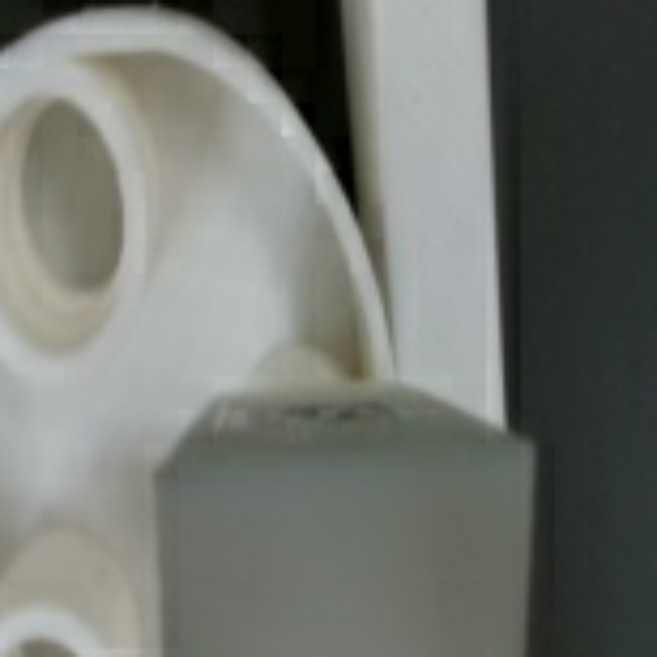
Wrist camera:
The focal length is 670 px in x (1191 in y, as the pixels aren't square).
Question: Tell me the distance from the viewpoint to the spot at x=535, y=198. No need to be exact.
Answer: 16 cm, roughly.

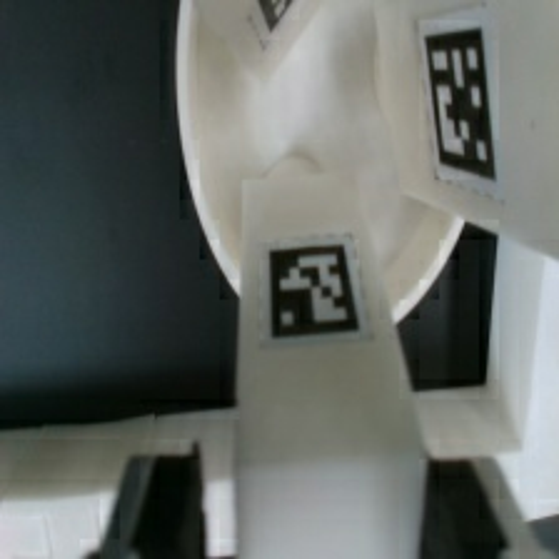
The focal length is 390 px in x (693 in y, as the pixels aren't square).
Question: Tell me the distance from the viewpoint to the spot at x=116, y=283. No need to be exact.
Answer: 17 cm, roughly.

